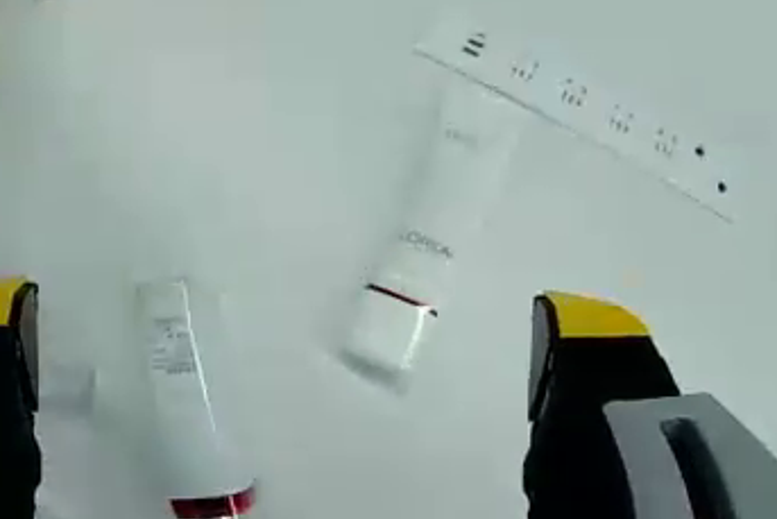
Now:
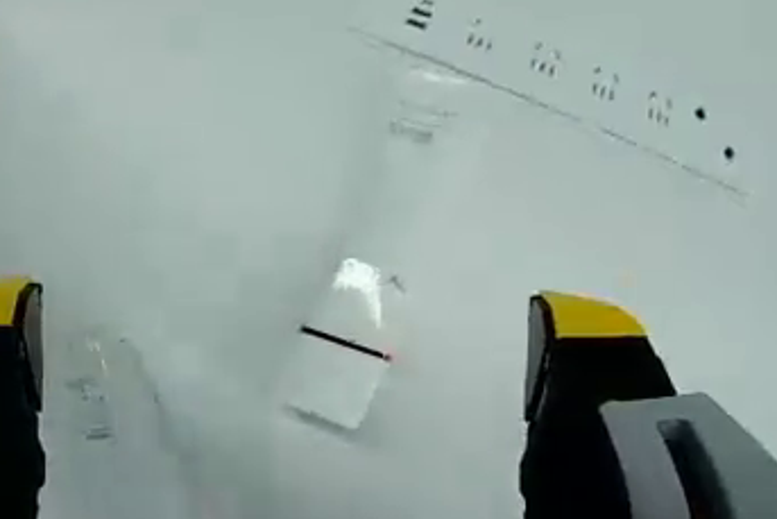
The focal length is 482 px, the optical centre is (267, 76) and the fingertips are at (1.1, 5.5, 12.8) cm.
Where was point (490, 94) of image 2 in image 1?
[528, 116]
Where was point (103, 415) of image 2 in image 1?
[184, 351]
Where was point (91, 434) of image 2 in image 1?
[171, 368]
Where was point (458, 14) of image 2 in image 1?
[506, 47]
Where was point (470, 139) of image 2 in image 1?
[508, 152]
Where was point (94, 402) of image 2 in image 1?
[178, 338]
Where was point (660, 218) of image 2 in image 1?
[659, 233]
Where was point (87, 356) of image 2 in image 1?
[174, 297]
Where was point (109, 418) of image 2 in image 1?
[190, 354]
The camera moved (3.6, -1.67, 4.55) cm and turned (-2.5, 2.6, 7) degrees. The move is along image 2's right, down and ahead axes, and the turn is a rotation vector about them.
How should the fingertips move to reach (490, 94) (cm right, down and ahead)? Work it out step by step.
Match in image 1: (528, 116)
Lens distortion: large, but it mostly cancels out here
Without the rotation = (528, 116) rotated by (2.5, -2.6, -7) degrees = (502, 64)
Parallax in y = 64 - 94 = -30 px
Pixels from centre = 64 - 76 = -12 px
Depth = (focal length * move down - pixels from centre * move ahead) / parallax = (482 * (-1.67) - (-12) * 4.55) / (-30) = (-804.94 - (-54.6)) / (-30) = -750.34 / (-30) = 25.0 cm
Right of the camera ~ 12.5 cm
Down from the camera ~ 1.0 cm
From the fingertips = (right, down, depth) - fingertips = (12.5, 1.0, 25.0) - (1.1, 5.5, 12.8) = (11.4, -4.5, 12.2) cm
If I closed now, would that point be between the fingertips? no
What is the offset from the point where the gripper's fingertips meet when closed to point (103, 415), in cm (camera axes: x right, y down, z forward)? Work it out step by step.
Match in image 1: (184, 351)
Lens distortion: too large to triangulate
Depth by eye ~ 15.9 cm
Right of the camera ~ -7.0 cm
Down from the camera ~ 14.5 cm
From the fingertips = (right, down, depth) - fingertips = (-7.0, 14.5, 15.9) - (1.1, 5.5, 12.8) = (-8.1, 9.0, 3.1) cm
If I closed now, would that point be between the fingertips? no
